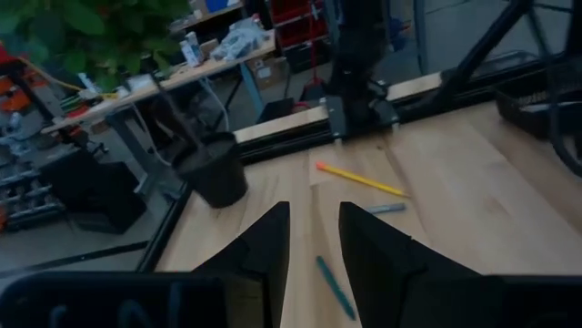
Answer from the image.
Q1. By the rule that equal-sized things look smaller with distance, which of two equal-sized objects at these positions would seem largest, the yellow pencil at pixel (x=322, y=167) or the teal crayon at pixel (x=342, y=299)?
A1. the teal crayon

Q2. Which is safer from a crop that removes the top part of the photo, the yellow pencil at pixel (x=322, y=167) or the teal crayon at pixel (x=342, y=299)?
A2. the teal crayon

